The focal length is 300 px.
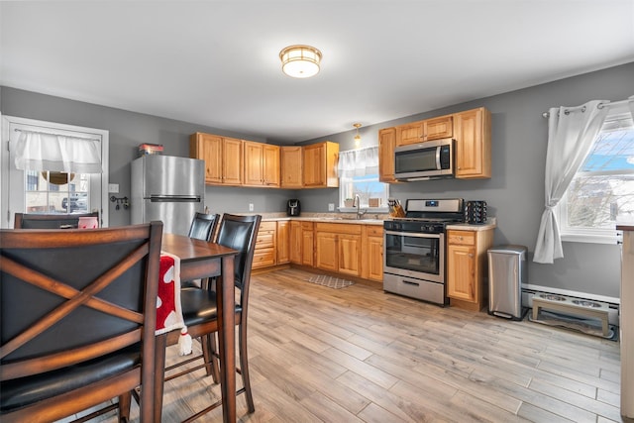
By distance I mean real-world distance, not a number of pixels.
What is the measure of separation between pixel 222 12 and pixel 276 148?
3.33 metres

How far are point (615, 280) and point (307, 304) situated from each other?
2.97 meters

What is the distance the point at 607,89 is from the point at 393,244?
8.33ft

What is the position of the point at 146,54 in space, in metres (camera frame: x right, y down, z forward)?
(-1.47, -1.35, 2.58)

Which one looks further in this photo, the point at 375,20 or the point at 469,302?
the point at 469,302

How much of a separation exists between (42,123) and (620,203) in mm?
6058

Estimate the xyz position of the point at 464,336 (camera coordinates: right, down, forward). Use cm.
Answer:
(125, 106, 255)

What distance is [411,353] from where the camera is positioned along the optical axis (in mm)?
2254

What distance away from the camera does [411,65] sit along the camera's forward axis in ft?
9.21

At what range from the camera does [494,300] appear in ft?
9.84

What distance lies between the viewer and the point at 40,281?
0.80m

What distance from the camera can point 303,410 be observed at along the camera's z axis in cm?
163

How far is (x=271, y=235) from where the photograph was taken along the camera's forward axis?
4.93 meters

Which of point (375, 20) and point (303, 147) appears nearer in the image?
point (375, 20)

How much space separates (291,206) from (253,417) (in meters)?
4.42

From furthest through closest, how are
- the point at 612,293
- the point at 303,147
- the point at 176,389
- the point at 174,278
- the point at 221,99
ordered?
the point at 303,147, the point at 221,99, the point at 612,293, the point at 176,389, the point at 174,278

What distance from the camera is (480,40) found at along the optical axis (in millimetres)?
2373

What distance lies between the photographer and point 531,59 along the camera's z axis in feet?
8.82

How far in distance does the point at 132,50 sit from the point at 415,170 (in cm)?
318

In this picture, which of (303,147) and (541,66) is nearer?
(541,66)

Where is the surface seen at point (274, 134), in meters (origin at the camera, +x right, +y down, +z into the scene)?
(-0.75, -1.38, 5.37)

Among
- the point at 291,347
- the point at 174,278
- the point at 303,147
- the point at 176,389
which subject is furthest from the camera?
the point at 303,147

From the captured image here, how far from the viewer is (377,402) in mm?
1692
